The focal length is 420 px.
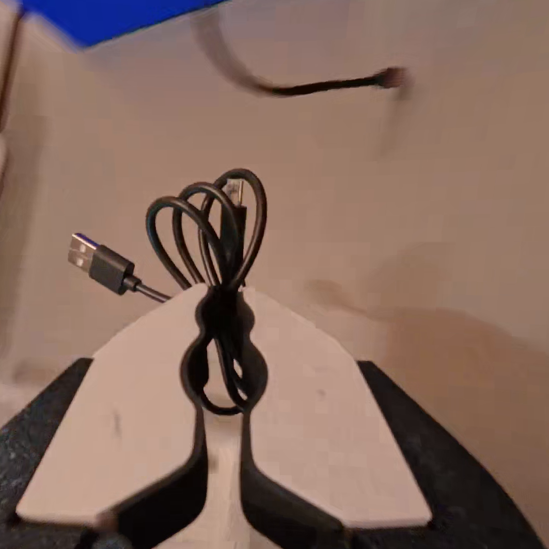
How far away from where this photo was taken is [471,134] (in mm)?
292

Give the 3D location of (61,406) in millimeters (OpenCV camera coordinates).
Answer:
(-42, 26, 74)

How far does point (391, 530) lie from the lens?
60mm

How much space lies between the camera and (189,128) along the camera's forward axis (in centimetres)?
37.0

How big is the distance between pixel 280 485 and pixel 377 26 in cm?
34.5

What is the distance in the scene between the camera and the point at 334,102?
329 mm

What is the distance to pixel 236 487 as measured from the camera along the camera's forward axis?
282 millimetres

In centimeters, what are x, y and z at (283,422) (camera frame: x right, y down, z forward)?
(0.1, 2.8, 7.6)

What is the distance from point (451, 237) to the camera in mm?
279

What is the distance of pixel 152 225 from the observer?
0.166 meters

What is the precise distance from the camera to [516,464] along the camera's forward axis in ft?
0.780

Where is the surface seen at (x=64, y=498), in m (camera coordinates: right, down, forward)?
(-0.033, 0.035, 0.058)

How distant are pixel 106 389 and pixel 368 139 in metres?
0.278

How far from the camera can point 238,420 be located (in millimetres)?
294
